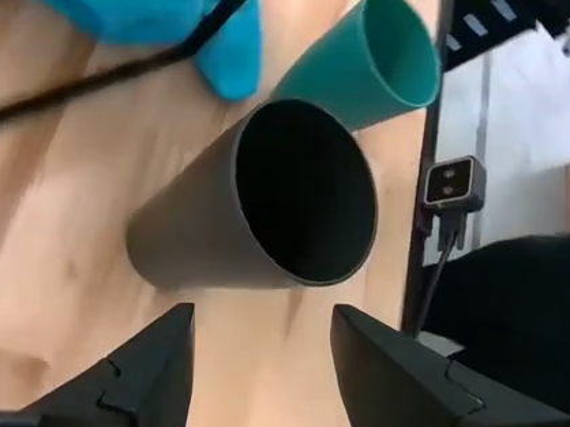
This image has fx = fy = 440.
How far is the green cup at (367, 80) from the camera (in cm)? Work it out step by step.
Actual size ≈ 6.8 cm
Edges: (325, 34), (397, 113)
Size in the image = √((397 - 325)² + (113 - 34)²) = 107 px
Distance from the camera = focal length · actual size / size in the image = 440 · 6.8 / 107 = 28.0 cm
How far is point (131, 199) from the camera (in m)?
0.271
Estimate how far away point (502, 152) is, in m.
2.286
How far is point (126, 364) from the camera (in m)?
0.071
